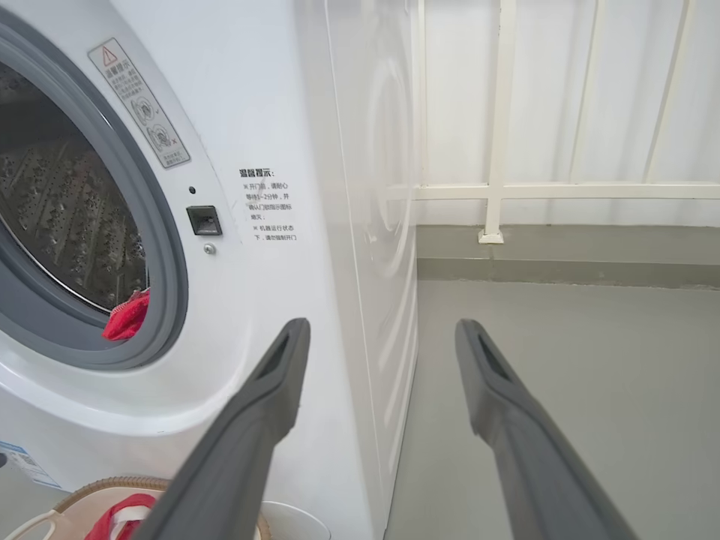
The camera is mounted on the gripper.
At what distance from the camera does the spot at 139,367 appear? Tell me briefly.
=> Its depth is about 0.395 meters.
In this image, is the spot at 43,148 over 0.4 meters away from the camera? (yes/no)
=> yes
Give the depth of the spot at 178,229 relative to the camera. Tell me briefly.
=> Roughly 0.293 meters.
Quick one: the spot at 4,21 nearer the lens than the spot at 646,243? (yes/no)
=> yes
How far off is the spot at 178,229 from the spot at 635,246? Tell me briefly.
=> 1.229 meters or so.
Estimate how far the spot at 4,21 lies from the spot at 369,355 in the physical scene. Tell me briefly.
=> Estimated: 0.367 meters.
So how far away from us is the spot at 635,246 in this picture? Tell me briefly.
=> Estimated at 1.063 meters.
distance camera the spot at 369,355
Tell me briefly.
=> Approximately 0.359 meters.
